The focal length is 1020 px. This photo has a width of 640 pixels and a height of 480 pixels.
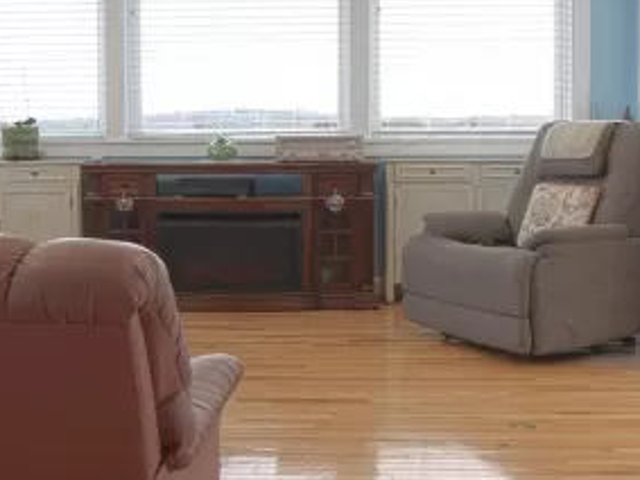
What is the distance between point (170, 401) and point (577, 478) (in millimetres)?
1869

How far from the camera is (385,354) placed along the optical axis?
5064 mm

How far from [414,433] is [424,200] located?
269 centimetres

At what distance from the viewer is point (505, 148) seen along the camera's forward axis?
6.63 meters

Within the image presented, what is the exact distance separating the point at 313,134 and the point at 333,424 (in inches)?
113

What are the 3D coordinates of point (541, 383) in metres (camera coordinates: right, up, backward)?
(0.96, -0.62, -4.56)

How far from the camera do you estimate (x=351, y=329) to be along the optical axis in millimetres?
5648

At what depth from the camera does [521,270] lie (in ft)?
15.7

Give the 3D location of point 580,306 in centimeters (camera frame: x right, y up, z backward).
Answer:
(121, -31, -490)

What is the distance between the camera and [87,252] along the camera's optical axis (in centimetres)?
172

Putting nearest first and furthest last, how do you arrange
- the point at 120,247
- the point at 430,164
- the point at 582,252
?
1. the point at 120,247
2. the point at 582,252
3. the point at 430,164

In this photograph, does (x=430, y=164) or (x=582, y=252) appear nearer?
(x=582, y=252)

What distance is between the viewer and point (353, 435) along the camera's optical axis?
12.4ft

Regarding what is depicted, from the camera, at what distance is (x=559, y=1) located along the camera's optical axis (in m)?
6.59

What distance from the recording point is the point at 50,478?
1.87 m

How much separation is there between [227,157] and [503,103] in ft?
6.00

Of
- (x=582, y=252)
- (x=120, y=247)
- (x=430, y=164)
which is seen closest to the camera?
(x=120, y=247)

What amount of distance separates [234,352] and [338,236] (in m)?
1.40

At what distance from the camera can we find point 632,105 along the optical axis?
6.55 metres

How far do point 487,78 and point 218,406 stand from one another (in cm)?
470

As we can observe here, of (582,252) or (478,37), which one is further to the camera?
(478,37)

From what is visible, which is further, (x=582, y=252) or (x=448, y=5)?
(x=448, y=5)

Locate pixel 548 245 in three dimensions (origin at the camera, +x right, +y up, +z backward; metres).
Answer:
(1.05, -0.02, -4.82)
